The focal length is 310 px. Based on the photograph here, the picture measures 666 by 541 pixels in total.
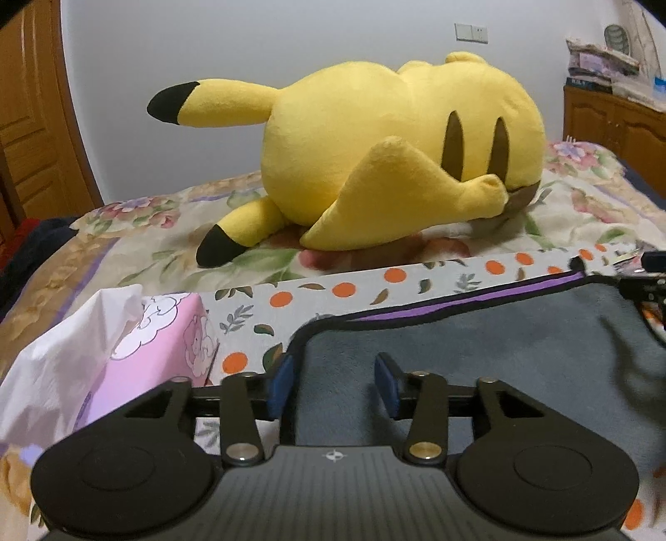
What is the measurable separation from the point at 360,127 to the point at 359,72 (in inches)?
3.64

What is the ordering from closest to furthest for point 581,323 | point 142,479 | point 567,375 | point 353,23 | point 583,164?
point 142,479
point 567,375
point 581,323
point 583,164
point 353,23

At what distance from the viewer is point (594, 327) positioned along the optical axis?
0.174 metres

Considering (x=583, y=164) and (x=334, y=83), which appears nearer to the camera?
(x=334, y=83)

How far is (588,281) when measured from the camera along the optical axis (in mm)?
214

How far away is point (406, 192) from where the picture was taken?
25.4 centimetres

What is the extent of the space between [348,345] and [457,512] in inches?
6.49

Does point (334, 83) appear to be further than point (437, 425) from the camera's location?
Yes

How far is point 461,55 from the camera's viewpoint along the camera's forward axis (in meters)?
0.330

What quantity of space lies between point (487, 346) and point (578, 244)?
0.900 ft

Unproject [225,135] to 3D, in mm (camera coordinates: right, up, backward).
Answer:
(-497, 682, -1205)

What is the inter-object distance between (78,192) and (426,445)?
1702 mm

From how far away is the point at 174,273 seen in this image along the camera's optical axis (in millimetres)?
373

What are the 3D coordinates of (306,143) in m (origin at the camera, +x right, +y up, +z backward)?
(-0.030, 0.145, -0.286)

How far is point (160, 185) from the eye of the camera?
4.263ft

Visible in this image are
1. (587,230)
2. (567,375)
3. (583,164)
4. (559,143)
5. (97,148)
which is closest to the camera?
(567,375)

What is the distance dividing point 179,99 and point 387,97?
23.8 cm

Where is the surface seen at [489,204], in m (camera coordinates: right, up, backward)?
(0.161, 0.088, -0.291)

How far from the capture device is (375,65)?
1.018 ft

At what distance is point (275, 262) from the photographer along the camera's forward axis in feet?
1.140

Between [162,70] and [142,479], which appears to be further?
[162,70]

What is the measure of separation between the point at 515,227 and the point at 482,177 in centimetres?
13.4

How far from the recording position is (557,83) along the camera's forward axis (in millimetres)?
1044
